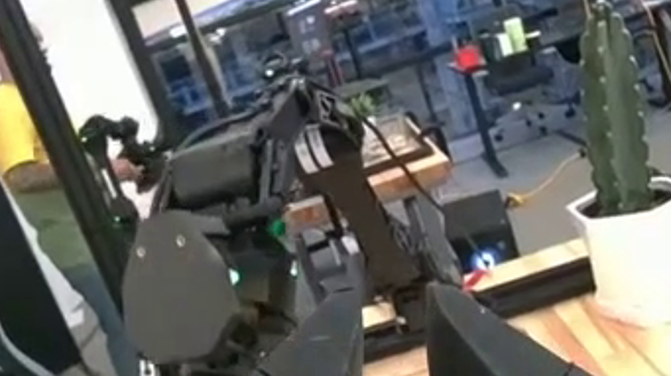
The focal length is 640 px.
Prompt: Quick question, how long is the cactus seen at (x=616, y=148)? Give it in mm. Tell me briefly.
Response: Measured along its longest side, the cactus seen at (x=616, y=148) is about 241 mm.

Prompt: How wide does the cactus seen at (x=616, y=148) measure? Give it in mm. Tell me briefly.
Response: For the cactus seen at (x=616, y=148), the width is 60 mm.

